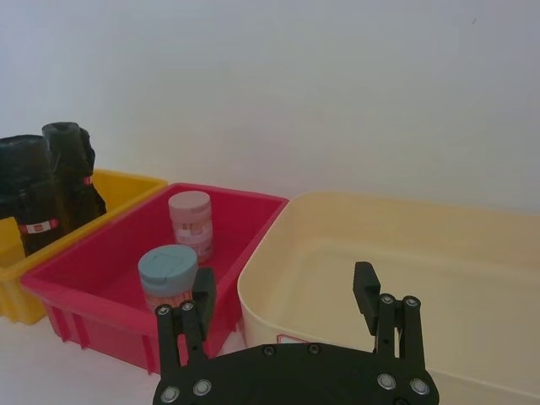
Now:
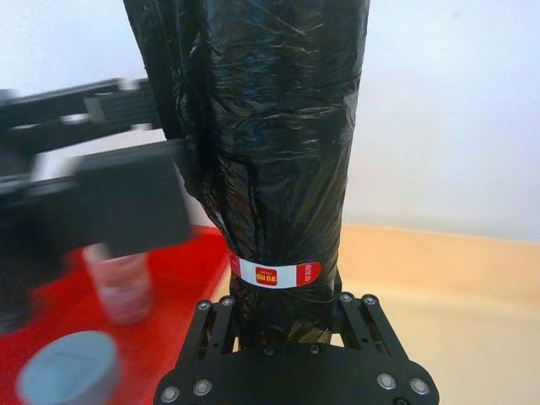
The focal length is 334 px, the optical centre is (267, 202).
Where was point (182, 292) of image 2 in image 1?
[236, 245]
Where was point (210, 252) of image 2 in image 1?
[260, 213]
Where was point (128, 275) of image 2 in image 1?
[198, 221]
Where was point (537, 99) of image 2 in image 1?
out of view
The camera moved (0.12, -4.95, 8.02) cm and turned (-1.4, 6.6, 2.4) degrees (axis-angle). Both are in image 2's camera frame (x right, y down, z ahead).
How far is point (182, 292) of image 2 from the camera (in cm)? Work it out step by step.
Match in image 1: (236, 245)
Lens distortion: small
Without the rotation = (236, 245) rotated by (1.4, -6.6, -2.4) degrees = (198, 239)
Parallax in y = 239 − 292 = -53 px
Pixels from centre = 239 − 202 = 37 px
Depth = (focal length × move down − pixels from centre × move ahead) ÷ parallax = (334 × (-4.95) − 37 × 8.02) ÷ (-53) = (-1653.3 − 296.74) ÷ (-53) = -1950.04 ÷ (-53) = 36.8 cm
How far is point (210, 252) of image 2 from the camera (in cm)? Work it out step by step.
Match in image 1: (260, 213)
Lens distortion: small
Without the rotation = (260, 213) rotated by (1.4, -6.6, -2.4) degrees = (222, 206)
Parallax in y = 206 − 252 = -46 px
Pixels from centre = 206 − 202 = 4 px
Depth = (focal length × move down − pixels from centre × move ahead) ÷ parallax = (334 × (-4.95) − 4 × 8.02) ÷ (-46) = (-1653.3 − 32.08) ÷ (-46) = -1685.38 ÷ (-46) = 36.6 cm
